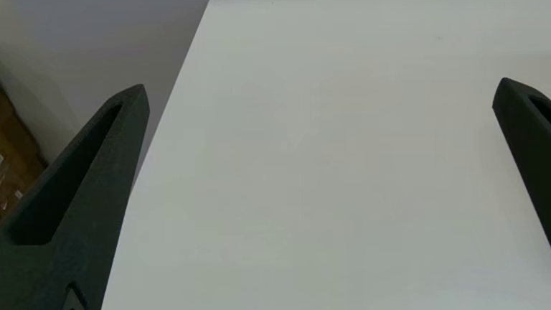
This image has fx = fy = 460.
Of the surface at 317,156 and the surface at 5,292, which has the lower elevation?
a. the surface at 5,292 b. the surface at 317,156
b
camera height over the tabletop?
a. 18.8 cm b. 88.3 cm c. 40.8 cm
c
